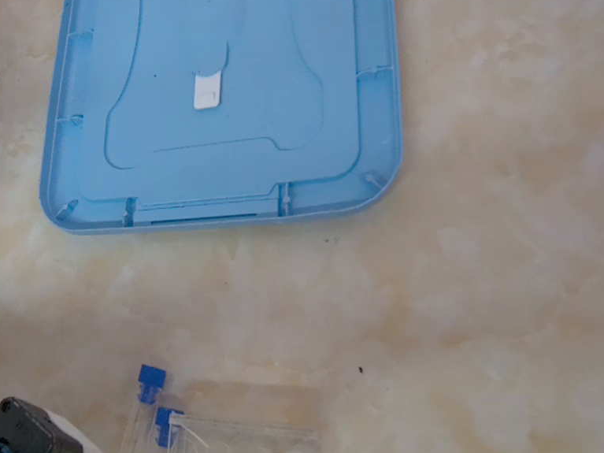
Along the viewing direction, how far away is point (495, 197)?
Around 32.7 centimeters
Point (452, 429) is how far from the camera?
Around 29.0 centimeters
Which one is closer up, point (186, 425) or point (116, 96)?
Point (186, 425)
How much distance separates the camera from point (387, 197)?
Around 33.4 centimeters
how far away is point (387, 197) from point (245, 257)
Around 9.0 centimeters
What is the true 3D distance from point (116, 96) to point (452, 429)?
Around 29.5 centimeters
please estimate depth for point (410, 228)
Around 32.6 centimeters
Find the distance between point (495, 197) and point (186, 425).
Around 21.2 centimeters
